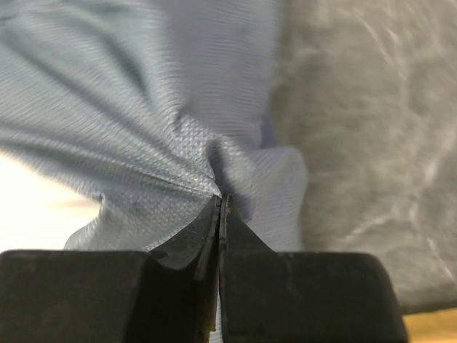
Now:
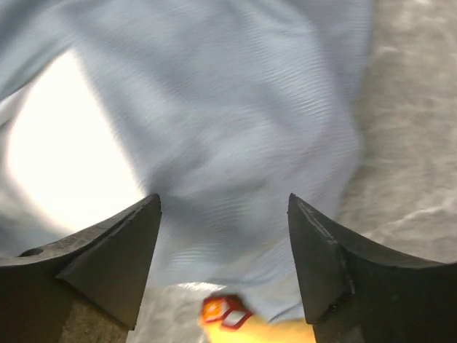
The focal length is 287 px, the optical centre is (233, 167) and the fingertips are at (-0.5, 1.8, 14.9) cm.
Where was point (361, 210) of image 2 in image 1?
[309, 230]
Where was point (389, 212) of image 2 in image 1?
[336, 228]
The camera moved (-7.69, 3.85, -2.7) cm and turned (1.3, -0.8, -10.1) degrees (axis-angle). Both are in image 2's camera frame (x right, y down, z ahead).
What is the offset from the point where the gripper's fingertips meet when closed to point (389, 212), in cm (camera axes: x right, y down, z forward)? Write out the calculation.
Match in image 1: (336, 228)
Lens distortion: small
With the camera's turn undone = (336, 228) rotated by (-1.3, 0.8, 10.1) degrees = (328, 253)
Shift in x = 328 - 389 = -61 px
Pixels from centre = 328 - 233 = 95 px
Depth = (focal length * move right - pixels from centre * move ahead) / shift = (287 * (-7.69) - 95 * (-2.7)) / (-61) = (-2207.03 - (-256.5)) / (-61) = -1950.53 / (-61) = 32.0 cm
Right of the camera ≈ 17.7 cm
Down from the camera ≈ 5.0 cm
Offset = (right, down, depth) - fingertips = (17.7, 5.0, 32.0) - (-0.5, 1.8, 14.9) = (18.2, 3.2, 17.1) cm
Would closing now pinch that exact spot? no
